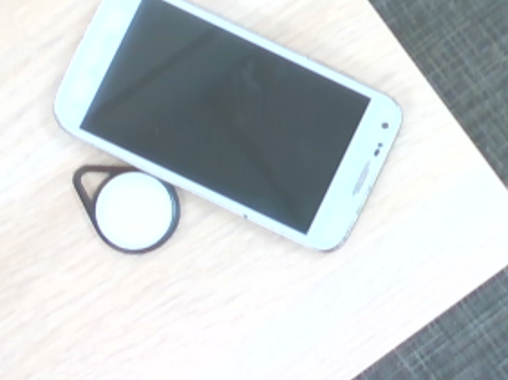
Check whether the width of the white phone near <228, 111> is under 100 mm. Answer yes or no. Yes.
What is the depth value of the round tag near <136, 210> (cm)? It's roughly 46.6 cm from the lens.
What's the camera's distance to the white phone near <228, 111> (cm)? Maybe 46.3 cm.
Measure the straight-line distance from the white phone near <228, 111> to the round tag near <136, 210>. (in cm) Best guess: 5.8 cm.
